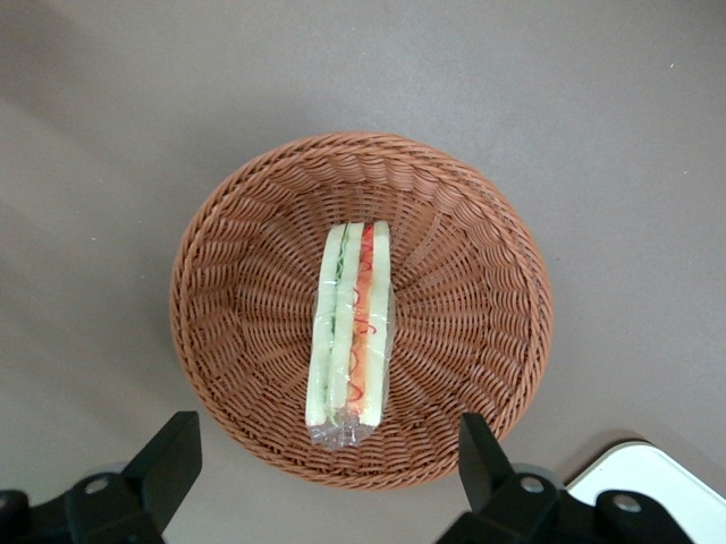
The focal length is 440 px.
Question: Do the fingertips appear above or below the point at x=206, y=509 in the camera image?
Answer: Above

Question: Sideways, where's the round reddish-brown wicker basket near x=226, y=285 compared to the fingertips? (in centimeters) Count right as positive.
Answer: -10.5

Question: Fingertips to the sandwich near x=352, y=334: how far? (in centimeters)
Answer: 12.9

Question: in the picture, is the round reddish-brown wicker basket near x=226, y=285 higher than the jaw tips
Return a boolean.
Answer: True

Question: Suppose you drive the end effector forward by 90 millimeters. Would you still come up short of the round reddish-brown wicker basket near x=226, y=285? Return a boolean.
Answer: True

